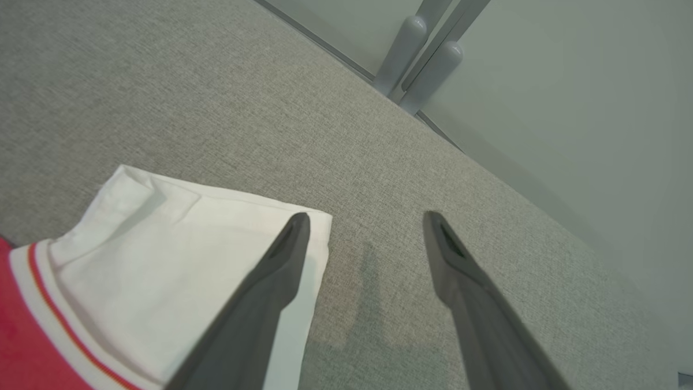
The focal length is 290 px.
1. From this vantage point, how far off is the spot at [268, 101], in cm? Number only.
19.8
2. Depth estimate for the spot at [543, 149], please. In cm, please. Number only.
49.9
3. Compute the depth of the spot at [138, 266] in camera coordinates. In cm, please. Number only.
14.4
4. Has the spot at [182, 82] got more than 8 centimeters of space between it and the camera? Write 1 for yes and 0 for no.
1
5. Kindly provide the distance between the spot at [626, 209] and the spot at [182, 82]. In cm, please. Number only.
70.3
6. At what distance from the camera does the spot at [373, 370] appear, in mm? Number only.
164
